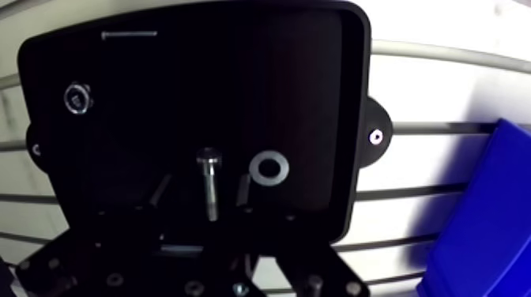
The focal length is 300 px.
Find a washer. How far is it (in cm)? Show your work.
Location: (268, 155)
Edges: (249, 168), (288, 168)
Size in pixels = 288 - 249 = 39 px
True size: about 2.3 cm
Distance = focal length * true size / size in pixels = 300 * 2.3 / 39 = 17.7 cm
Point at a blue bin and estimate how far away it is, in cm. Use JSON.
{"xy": [480, 255], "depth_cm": 16.5}
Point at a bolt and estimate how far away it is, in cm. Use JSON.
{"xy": [209, 156], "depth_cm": 16.6}
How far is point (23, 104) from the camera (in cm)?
16.2
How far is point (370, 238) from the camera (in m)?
0.217
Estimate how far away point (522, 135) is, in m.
0.145
